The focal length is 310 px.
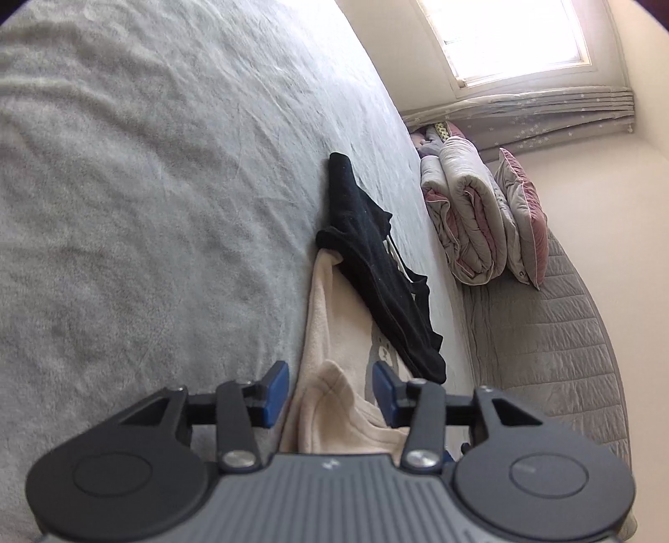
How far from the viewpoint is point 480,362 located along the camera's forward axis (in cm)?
108.6

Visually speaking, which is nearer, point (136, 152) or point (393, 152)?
point (136, 152)

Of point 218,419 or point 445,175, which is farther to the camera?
point 445,175

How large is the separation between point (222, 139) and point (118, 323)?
132 mm

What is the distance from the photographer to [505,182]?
1.293m

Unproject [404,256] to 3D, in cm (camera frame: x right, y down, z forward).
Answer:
(13.5, -6.8, 55.3)

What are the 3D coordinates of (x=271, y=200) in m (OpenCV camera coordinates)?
(-0.041, -0.066, 0.210)

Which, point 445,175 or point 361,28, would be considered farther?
point 361,28

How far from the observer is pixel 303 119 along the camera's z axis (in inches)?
11.59

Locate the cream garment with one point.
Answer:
[330, 329]

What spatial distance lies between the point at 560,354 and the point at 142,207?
136.9 cm

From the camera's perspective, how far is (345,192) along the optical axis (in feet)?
0.956

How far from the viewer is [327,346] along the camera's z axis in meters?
0.224

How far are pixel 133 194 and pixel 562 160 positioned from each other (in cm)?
281.8

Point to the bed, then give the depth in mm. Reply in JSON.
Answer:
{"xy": [138, 200], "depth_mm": 114}

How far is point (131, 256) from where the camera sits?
10.8 centimetres

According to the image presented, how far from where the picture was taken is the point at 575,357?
95.8 cm

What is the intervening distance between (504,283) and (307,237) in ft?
4.464

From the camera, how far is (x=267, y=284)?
0.608ft
